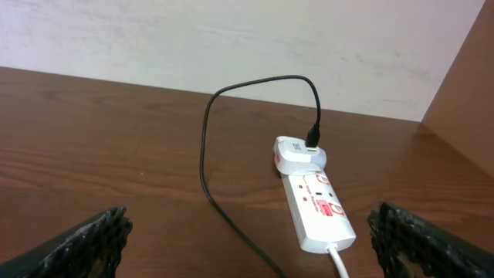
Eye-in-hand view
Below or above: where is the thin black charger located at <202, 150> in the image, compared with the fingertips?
above
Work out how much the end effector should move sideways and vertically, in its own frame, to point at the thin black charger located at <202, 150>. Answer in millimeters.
68 left; 111 down
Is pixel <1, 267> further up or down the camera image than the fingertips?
down
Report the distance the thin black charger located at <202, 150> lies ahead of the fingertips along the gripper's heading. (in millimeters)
277
